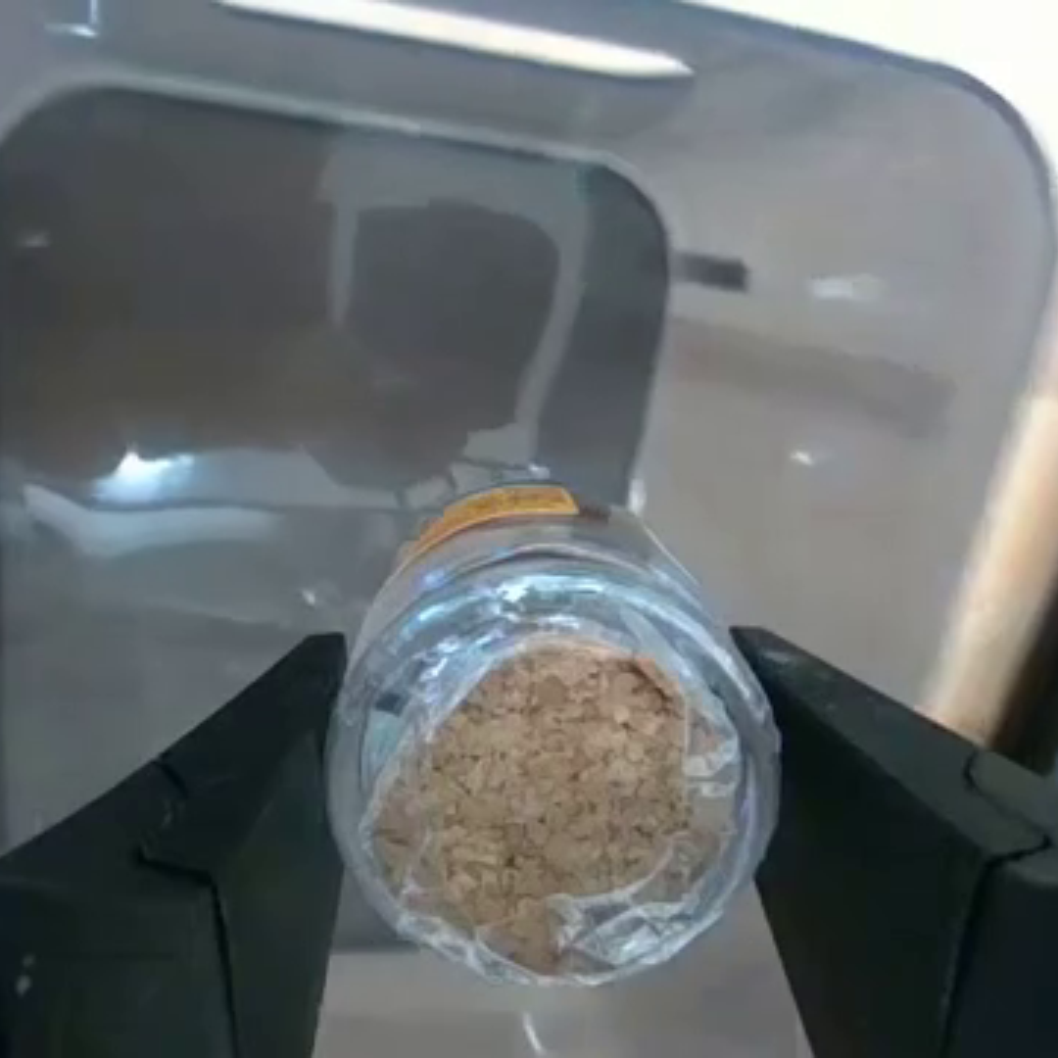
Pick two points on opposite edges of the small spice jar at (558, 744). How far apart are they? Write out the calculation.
True span ≈ 4.2 cm
Opposite edges: (356, 644), (763, 847)
Span in the image = √((763 − 356)² + (847 − 644)²) = 455 px
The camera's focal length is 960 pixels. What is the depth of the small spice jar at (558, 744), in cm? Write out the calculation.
Depth = focal length × true span / span in the image = 960 × 4.2 / 455 = 8.9 cm
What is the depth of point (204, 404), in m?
0.176
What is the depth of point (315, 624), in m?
0.196
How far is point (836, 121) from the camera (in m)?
0.184
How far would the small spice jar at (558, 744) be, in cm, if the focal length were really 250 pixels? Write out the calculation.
Depth = focal length × true span / span in the image = 250 × 4.2 / 455 = 2.3 cm
